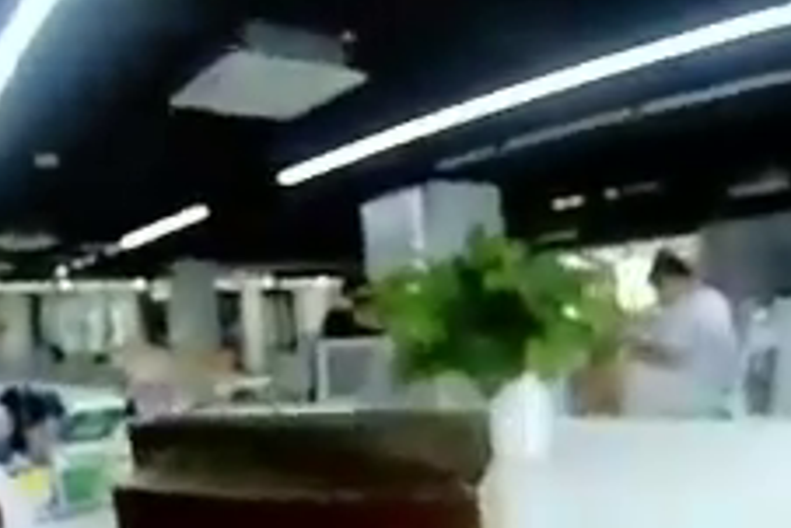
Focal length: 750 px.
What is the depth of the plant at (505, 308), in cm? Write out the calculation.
True size ≈ 30.5 cm
Edges: (398, 347), (602, 274)
Apparent size = sqrt((602 - 398)^2 + (347 - 274)^2) = 217 px
Depth = focal length * true size / apparent size = 750 * 30.5 / 217 = 105.4 cm
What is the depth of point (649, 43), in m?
4.271
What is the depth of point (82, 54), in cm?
380.2
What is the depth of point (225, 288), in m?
5.318
